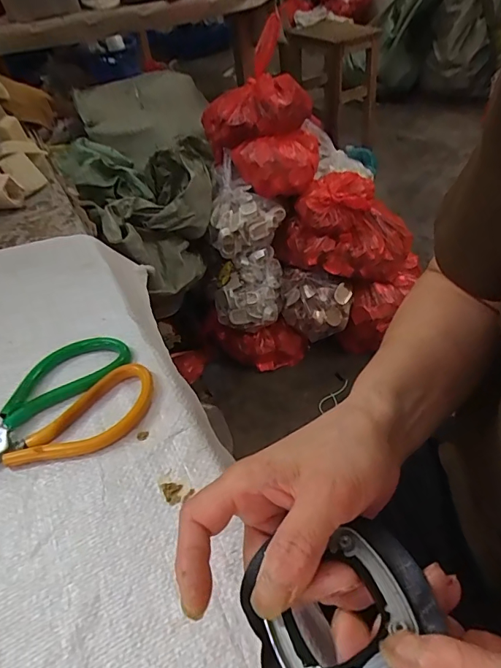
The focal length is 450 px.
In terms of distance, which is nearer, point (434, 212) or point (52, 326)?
point (52, 326)

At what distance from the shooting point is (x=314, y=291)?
1.183 meters

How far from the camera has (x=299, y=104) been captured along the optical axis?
1.176m

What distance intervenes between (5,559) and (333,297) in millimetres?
1019

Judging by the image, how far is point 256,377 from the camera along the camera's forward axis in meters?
1.248

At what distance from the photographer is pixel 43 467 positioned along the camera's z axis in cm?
30.5

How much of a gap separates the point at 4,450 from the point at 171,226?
0.855 metres

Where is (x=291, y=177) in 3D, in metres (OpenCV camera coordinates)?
(0.103, -0.385, 1.123)

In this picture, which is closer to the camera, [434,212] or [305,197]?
[305,197]

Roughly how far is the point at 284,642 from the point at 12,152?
0.604m

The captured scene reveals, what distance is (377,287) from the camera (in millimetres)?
1231

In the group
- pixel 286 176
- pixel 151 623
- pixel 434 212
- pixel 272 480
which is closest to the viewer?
pixel 272 480

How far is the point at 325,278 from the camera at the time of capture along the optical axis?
3.933 feet

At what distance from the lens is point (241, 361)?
126.0cm

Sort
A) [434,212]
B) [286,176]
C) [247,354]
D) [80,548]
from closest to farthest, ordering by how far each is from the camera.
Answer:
[80,548] → [286,176] → [247,354] → [434,212]

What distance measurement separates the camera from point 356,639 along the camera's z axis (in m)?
0.164

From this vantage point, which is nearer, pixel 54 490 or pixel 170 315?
pixel 54 490

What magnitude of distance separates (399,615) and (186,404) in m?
0.207

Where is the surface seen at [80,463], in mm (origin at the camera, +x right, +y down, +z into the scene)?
(-114, 88, 304)

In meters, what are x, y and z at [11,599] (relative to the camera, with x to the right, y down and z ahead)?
(-0.133, 0.149, 0.249)

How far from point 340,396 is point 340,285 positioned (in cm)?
30.0

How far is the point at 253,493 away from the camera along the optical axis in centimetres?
20.2

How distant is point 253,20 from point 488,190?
2.094 meters
